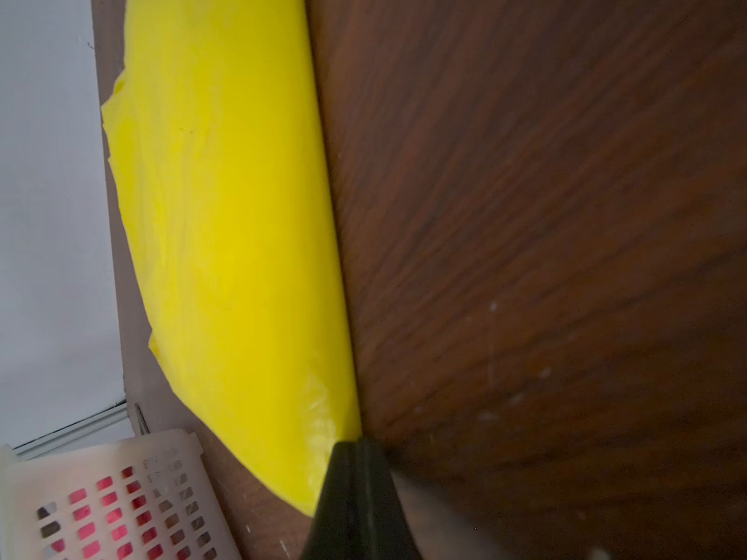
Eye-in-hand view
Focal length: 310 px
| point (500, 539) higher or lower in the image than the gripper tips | Lower. |
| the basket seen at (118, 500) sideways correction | 142 millimetres to the left. |
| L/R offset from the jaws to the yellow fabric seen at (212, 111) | 44 millimetres to the left. |
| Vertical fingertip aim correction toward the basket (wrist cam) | Down. |
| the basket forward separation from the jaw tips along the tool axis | 56 millimetres. |
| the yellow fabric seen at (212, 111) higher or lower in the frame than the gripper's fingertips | Higher. |
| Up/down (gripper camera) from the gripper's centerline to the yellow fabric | Up. |
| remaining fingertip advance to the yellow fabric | 45 millimetres. |
